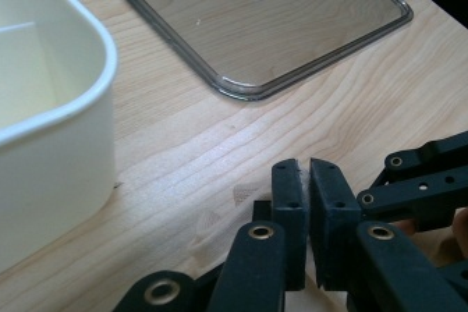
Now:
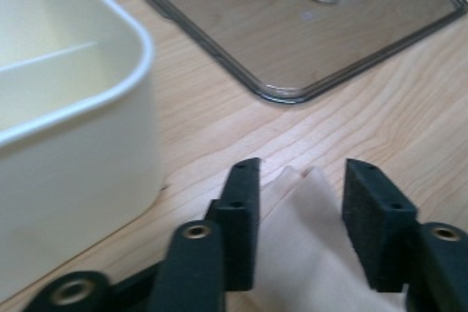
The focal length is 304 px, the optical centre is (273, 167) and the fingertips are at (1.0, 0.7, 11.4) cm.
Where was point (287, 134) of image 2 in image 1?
[244, 132]
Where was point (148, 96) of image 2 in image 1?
[109, 106]
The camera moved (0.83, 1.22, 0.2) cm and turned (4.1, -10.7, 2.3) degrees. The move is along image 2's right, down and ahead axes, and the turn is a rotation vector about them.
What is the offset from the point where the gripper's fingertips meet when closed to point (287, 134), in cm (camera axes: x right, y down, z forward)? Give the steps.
Match in image 1: (244, 132)
Lens distortion: small
Corrected for the turn = (244, 132) rotated by (-4.1, 10.7, -2.3) degrees = (300, 154)
Parallax in y = 154 - 134 = 20 px
Pixels from centre = 154 - 167 = -13 px
Depth = (focal length × move down - pixels from centre × move ahead) / parallax = (304 × 1.22 - (-13) × 0.2) / 20 = (370.88 - (-2.6)) / 20 = 373.48 / 20 = 18.7 cm
Right of the camera = (x - centre x) × depth / focal length = (287 - 273) × 18.7 / 304 = 0.9 cm
Down from the camera = (y - centre y) × depth / focal length = (134 - 167) × 18.7 / 304 = -2.0 cm
From the fingertips = (right, down, depth) - fingertips = (0.9, -2.0, 18.7) - (1.0, 0.7, 11.4) = (-0.1, -2.7, 7.3) cm
Is that point where the fingertips would close? no
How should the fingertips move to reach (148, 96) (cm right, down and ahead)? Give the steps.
Match in image 1: (109, 106)
Lens distortion: small
Corrected for the turn = (109, 106) rotated by (-4.1, 10.7, -2.3) degrees = (176, 137)
Parallax in y = 137 - 96 = 41 px
Pixels from centre = 137 - 167 = -30 px
Depth = (focal length × move down - pixels from centre × move ahead) / parallax = (304 × 1.22 - (-30) × 0.2) / 41 = (370.88 - (-6)) / 41 = 376.88 / 41 = 9.2 cm
Right of the camera = (x - centre x) × depth / focal length = (148 - 273) × 9.2 / 304 = -3.8 cm
Down from the camera = (y - centre y) × depth / focal length = (96 - 167) × 9.2 / 304 = -2.1 cm
From the fingertips = (right, down, depth) - fingertips = (-3.8, -2.1, 9.2) - (1.0, 0.7, 11.4) = (-4.8, -2.8, -2.2) cm
Is that point where the fingertips would close? no
